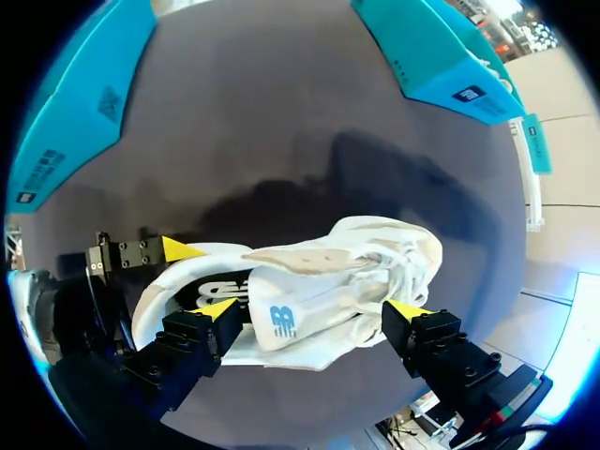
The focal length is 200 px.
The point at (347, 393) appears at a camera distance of 23.7 cm.
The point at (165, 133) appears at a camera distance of 15.7 cm.
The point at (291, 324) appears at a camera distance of 11.0 cm.
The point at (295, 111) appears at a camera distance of 19.4 cm.
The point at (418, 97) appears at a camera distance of 22.8 cm.
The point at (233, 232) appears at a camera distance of 18.7 cm.
